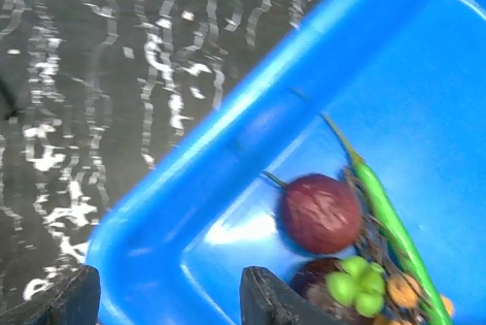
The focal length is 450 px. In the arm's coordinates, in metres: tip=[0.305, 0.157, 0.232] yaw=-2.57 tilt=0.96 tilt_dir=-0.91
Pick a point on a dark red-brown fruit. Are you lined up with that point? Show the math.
Dark red-brown fruit: pixel (318, 210)
Where the gripper would land if lowered vertically: (209, 264)
Gap right in the picture ≈ 0.079 m
Gap up in the picture ≈ 0.036 m
Picture right, in the arm's axes = (cos(yaw), sin(yaw)) = (cos(-2.57), sin(-2.57)) = (-0.841, -0.541)
Picture up, in the arm's axes = (-sin(yaw), cos(yaw)) = (0.541, -0.841)
Move = gap right × picture right + gap up × picture up = 0.079 × (-0.841, -0.541) + 0.036 × (0.541, -0.841) = (-0.047, -0.073) m
Goal = tip + move = (0.305, 0.157) + (-0.047, -0.073) = (0.258, 0.084) m
Length of the move = √((-0.047)² + (-0.073)²) = 0.087 m
Lined up (within 0.02 m)? 0.087 ≥ 0.02, so no
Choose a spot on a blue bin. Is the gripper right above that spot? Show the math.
Blue bin: pixel (460, 64)
Where the gripper would land if lowered vertically: (209, 264)
Gap right in the picture ≈ 0.205 m
Gap up in the picture ≈ 0.157 m
Picture right, in the arm's axes = (cos(yaw), sin(yaw)) = (cos(-2.57), sin(-2.57)) = (-0.841, -0.541)
Picture up, in the arm's axes = (-sin(yaw), cos(yaw)) = (0.541, -0.841)
Move = gap right × picture right + gap up × picture up = 0.205 × (-0.841, -0.541) + 0.157 × (0.541, -0.841) = (-0.087, -0.243) m
Goal = tip + move = (0.305, 0.157) + (-0.087, -0.243) = (0.218, -0.086) m
Length of the move = √((-0.087)² + (-0.243)²) = 0.258 m
Lined up (within 0.02 m)? 0.258 ≥ 0.02, so no
